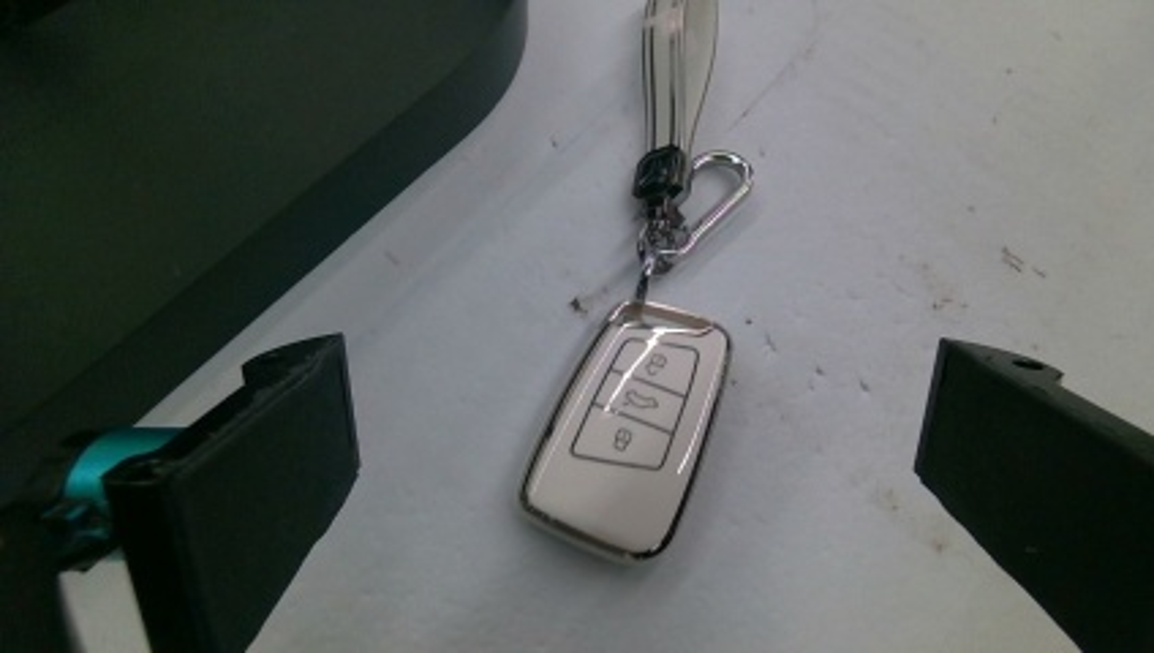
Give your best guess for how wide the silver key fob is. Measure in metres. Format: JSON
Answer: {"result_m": 0.038}
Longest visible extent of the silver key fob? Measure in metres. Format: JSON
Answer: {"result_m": 0.070}
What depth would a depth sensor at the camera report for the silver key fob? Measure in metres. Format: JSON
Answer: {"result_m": 0.146}
